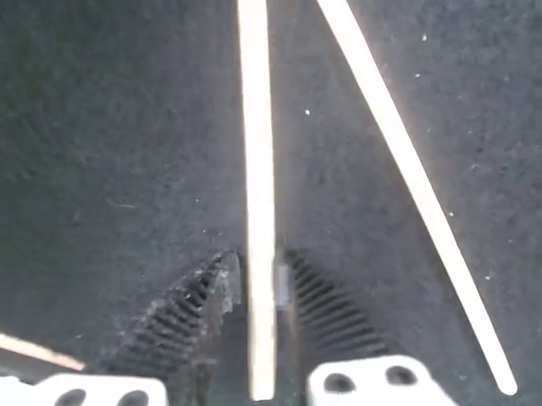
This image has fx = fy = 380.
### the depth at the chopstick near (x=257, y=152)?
~108 millimetres.

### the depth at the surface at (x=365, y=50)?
~99 millimetres.

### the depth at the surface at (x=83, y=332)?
~128 millimetres.

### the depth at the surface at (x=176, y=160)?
~107 millimetres.

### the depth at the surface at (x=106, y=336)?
~130 millimetres.

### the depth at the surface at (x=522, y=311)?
~142 millimetres.

